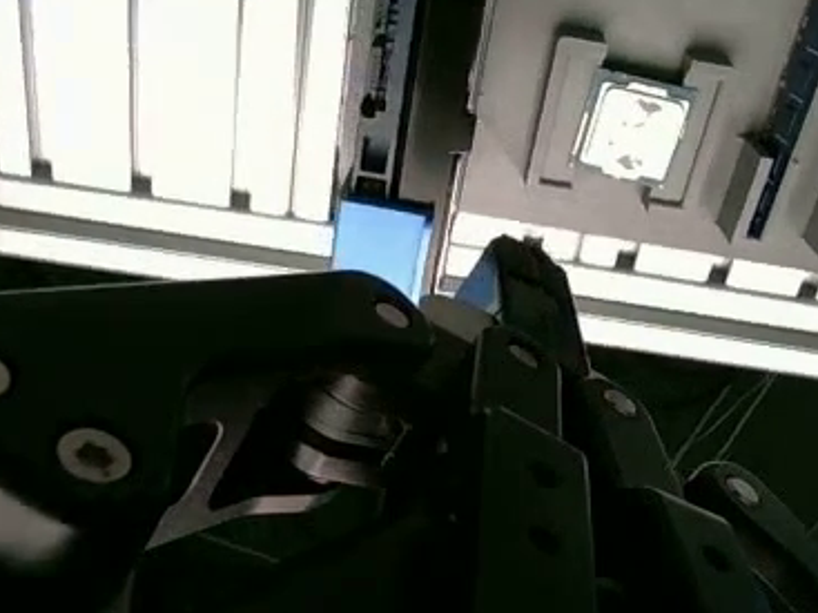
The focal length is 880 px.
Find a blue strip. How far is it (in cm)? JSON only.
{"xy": [382, 239], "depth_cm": 19.1}
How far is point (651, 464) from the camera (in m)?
0.12
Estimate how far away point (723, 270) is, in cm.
37.0
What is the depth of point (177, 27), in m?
0.32
